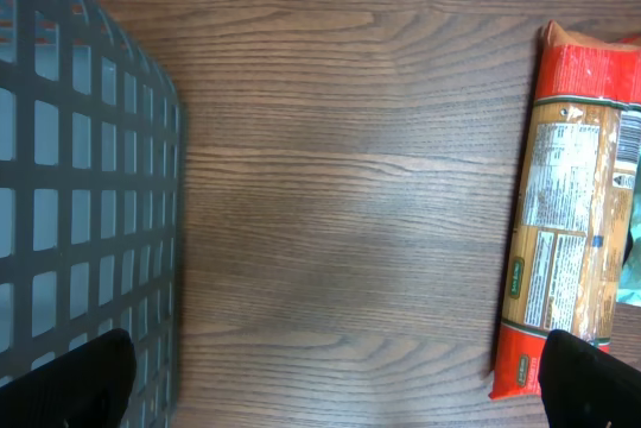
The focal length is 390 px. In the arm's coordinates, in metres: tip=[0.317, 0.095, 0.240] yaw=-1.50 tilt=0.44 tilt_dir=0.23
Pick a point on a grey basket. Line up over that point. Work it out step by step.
Grey basket: at (65, 123)
Going straight down, the gripper lands at: (350, 248)
Error right in the picture ≈ -0.139 m
Error up in the picture ≈ 0.077 m
Picture right, in the arm's axes = (cos(yaw), sin(yaw)) = (cos(-1.50), sin(-1.50)) = (0.071, -0.997)
Picture up, in the arm's axes = (-sin(yaw), cos(yaw)) = (0.997, 0.071)
Move = error right × picture right + error up × picture up = -0.139 × (0.071, -0.997) + 0.077 × (0.997, 0.071) = (0.067, 0.144) m
New position = tip + move = (0.317, 0.095) + (0.067, 0.144) = (0.384, 0.239) m
Length of the move = √(0.067² + 0.144²) = 0.159 m
Already lined up (within 0.02 m)? 0.159 ≥ 0.02, so no
